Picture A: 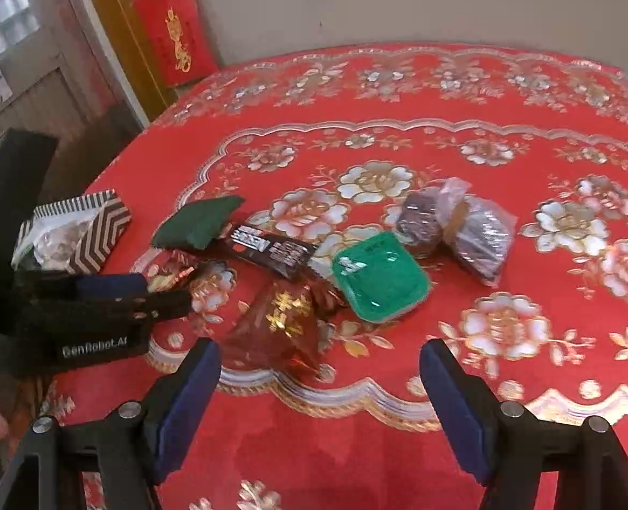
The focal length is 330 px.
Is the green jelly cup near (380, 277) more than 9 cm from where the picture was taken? Yes.
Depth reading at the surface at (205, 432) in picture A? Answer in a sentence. The surface at (205, 432) in picture A has a depth from the camera of 15.9 cm.
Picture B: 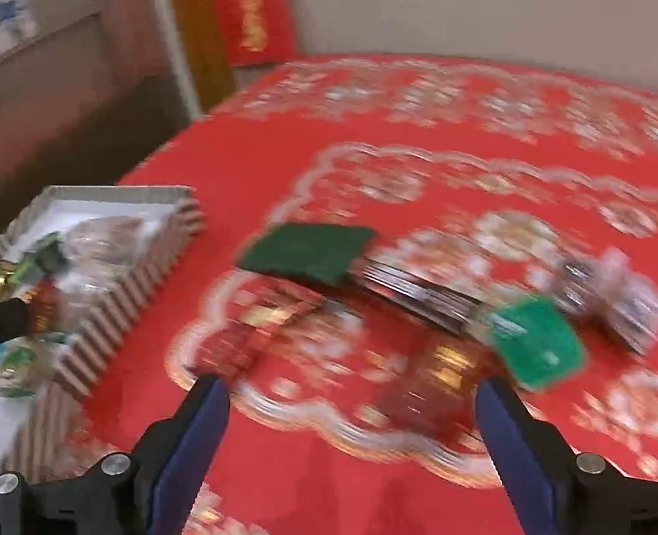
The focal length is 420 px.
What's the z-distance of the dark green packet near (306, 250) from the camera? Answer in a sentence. In this image, the depth of the dark green packet near (306, 250) is roughly 27.0 cm.
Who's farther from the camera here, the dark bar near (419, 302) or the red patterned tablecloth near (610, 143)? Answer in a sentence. Of the dark bar near (419, 302) and the red patterned tablecloth near (610, 143), the one farther from the camera is the red patterned tablecloth.
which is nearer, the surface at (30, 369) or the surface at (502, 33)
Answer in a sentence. Between the surface at (30, 369) and the surface at (502, 33), the lens is nearest to the surface at (30, 369).
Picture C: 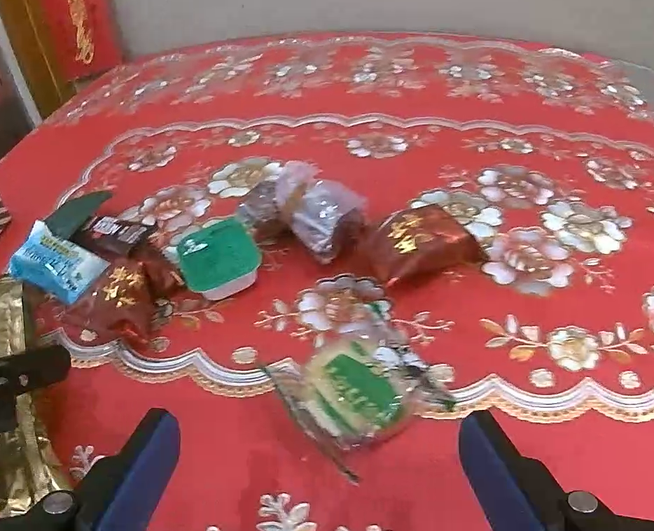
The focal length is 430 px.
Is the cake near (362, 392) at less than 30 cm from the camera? Yes.
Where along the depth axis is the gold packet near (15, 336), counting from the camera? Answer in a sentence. From the lens, the gold packet near (15, 336) is about 19.9 cm away.
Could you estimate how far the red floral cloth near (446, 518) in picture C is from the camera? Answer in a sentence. The photo places the red floral cloth near (446, 518) in picture C at a depth of 14.6 cm.
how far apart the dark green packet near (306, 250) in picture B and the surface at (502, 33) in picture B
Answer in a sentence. The real-world distance between the dark green packet near (306, 250) in picture B and the surface at (502, 33) in picture B is approximately 50.5 cm.
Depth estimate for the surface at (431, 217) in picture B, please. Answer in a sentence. The z-distance from the camera to the surface at (431, 217) in picture B is 30.3 cm.
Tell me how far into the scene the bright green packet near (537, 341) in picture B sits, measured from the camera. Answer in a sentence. The bright green packet near (537, 341) in picture B lies at roughly 19.4 cm from the camera.
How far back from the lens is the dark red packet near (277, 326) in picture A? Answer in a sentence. The dark red packet near (277, 326) in picture A lies at roughly 15.6 cm from the camera.
